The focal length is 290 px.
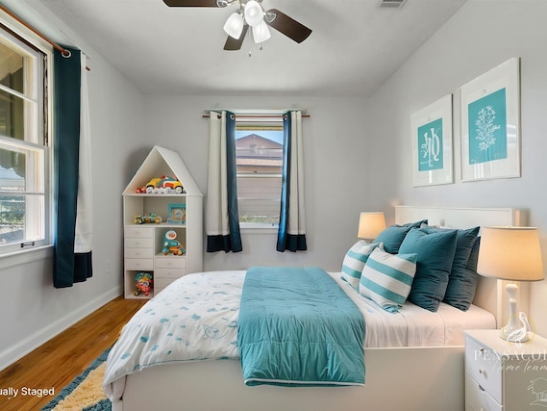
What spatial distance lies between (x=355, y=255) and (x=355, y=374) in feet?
3.03

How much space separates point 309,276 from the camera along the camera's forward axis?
7.53ft

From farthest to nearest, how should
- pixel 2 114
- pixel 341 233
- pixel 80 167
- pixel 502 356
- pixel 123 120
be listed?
pixel 341 233 → pixel 123 120 → pixel 80 167 → pixel 2 114 → pixel 502 356

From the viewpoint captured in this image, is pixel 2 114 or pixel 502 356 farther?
pixel 2 114

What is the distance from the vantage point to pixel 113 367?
1422 millimetres

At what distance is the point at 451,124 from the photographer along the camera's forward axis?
2170 mm

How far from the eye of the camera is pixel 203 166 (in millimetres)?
3857

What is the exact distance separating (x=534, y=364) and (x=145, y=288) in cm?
331

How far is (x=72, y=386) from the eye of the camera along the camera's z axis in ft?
5.68

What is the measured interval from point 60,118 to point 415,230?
2.82 metres

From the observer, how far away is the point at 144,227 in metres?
3.30

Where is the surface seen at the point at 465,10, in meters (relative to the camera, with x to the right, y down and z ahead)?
(1.36, -1.38, 2.03)

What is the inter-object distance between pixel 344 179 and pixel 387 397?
279 centimetres

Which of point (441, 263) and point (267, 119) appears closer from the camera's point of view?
point (441, 263)

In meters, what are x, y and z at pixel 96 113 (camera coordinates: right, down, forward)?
(-1.73, -0.90, 2.82)

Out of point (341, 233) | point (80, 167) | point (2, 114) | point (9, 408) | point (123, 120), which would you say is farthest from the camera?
point (341, 233)

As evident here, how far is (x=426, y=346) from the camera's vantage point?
153cm

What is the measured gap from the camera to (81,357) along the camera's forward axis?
205cm

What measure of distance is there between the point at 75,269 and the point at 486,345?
2.83 meters

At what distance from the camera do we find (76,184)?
2360mm

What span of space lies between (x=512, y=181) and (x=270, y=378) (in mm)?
1704

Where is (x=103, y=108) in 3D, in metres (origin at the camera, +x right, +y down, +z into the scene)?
(-1.73, -0.99, 2.92)

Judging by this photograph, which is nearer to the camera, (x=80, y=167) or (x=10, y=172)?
(x=10, y=172)
